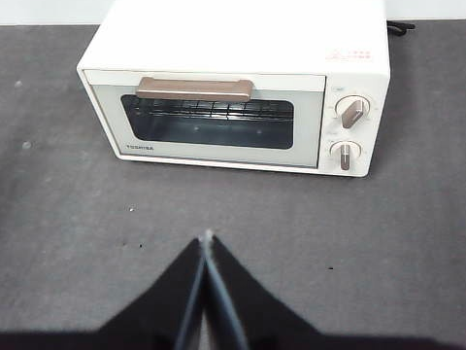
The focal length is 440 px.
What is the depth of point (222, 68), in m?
0.49
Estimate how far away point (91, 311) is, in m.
0.54
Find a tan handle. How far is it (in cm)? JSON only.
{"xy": [154, 88], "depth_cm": 49.9}
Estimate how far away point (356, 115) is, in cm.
48.3
